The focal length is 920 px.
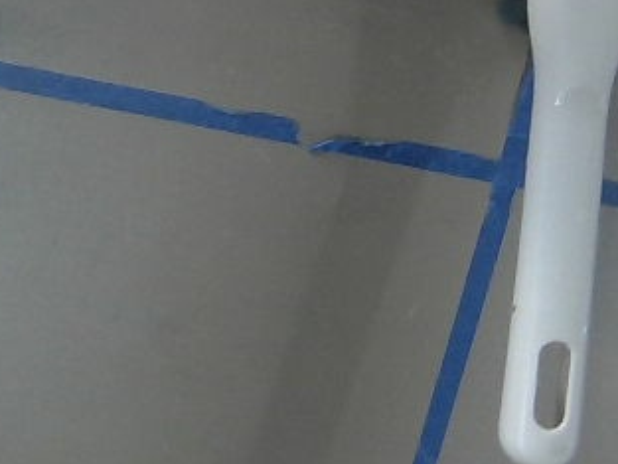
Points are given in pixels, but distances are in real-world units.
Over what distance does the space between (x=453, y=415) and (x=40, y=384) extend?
0.172 m

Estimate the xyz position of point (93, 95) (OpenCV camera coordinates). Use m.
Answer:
(-0.081, -0.051, 0.340)

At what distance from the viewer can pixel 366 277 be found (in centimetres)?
37.0

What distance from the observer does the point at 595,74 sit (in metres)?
0.303

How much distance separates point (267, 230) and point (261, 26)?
7.9 cm

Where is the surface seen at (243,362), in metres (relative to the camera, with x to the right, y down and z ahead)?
(-0.027, 0.054, 0.380)

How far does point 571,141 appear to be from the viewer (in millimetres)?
308

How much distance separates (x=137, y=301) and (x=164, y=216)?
0.125 ft

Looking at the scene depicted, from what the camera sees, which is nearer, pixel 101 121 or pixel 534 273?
pixel 534 273

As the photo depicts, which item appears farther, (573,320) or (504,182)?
(504,182)

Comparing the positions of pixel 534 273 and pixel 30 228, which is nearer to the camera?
pixel 534 273

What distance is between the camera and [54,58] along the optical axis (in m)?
0.335

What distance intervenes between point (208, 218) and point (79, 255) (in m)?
0.054

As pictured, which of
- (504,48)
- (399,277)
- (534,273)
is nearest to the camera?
(534,273)

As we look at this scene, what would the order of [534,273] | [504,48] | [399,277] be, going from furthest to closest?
[399,277] → [504,48] → [534,273]

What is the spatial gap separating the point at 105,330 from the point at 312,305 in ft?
0.279

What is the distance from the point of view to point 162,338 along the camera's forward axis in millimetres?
375

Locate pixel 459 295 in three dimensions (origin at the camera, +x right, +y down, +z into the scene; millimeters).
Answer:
(60, 25, 374)

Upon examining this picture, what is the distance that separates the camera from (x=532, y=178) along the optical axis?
316mm

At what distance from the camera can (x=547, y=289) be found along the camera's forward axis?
1.017ft

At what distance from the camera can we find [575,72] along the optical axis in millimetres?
300

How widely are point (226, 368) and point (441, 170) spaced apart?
0.119 metres

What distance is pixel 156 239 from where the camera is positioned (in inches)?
14.20
